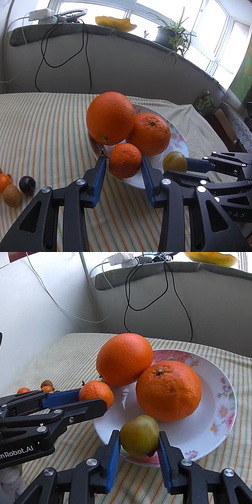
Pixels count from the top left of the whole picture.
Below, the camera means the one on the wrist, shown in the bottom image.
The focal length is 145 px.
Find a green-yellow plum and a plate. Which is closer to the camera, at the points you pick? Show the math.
Green-yellow plum: pixel (140, 436), depth ~ 10.0 cm
Plate: pixel (224, 419), depth ~ 13.0 cm
Depths: 10.0 < 13.0
Closer: green-yellow plum
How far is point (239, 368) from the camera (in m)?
0.205
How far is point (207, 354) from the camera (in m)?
0.243
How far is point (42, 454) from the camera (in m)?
0.069
